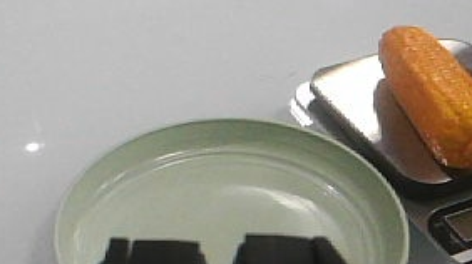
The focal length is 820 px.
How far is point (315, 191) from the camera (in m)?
0.513
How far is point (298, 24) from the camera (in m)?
0.718
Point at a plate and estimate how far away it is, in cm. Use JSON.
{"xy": [216, 181], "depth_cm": 52.4}
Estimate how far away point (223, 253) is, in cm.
47.3
